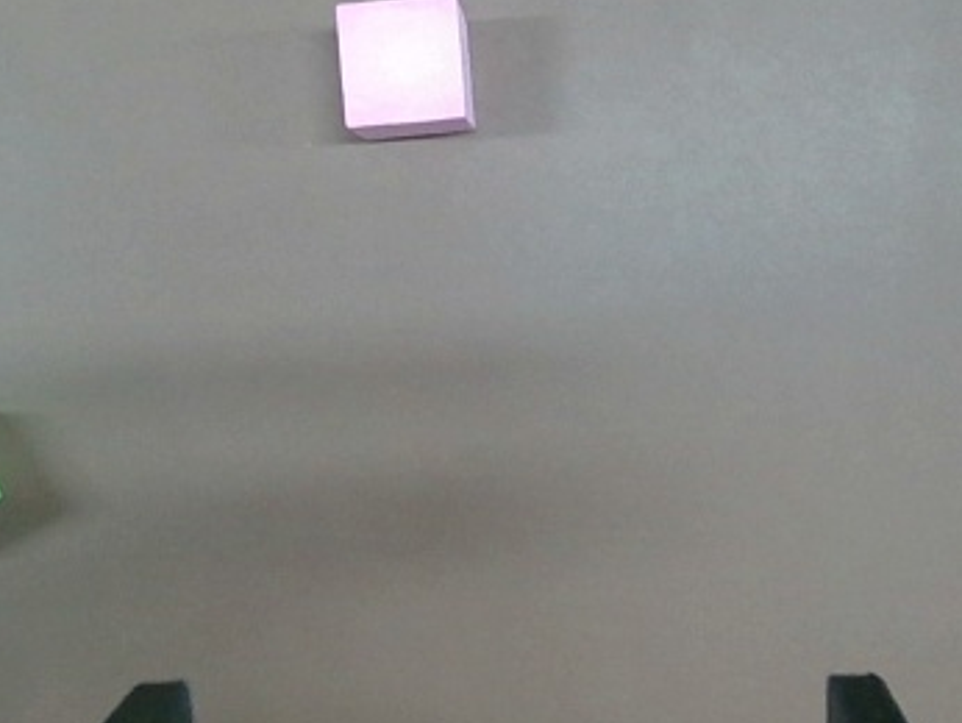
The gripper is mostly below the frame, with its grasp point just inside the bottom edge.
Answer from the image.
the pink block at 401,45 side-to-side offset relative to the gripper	left 76 mm
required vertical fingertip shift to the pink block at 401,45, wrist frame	up 141 mm
